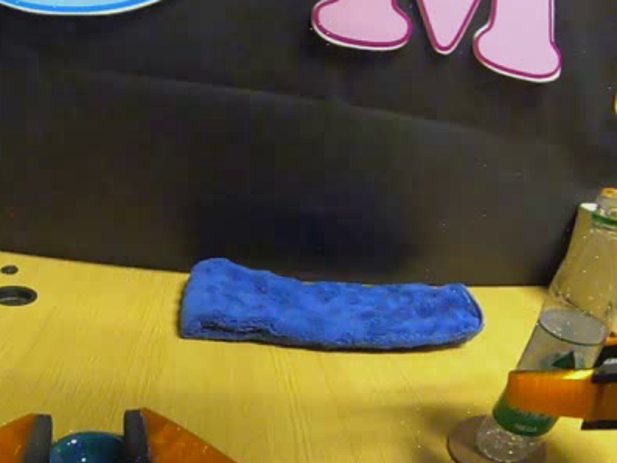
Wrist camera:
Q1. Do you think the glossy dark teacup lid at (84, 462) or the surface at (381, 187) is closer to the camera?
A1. glossy dark teacup lid at (84, 462)

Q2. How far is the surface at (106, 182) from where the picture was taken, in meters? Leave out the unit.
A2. 0.535

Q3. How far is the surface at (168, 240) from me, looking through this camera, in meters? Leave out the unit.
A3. 0.590

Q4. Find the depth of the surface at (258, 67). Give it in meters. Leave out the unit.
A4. 0.502

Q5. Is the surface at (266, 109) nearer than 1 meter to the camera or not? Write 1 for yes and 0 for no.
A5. 1

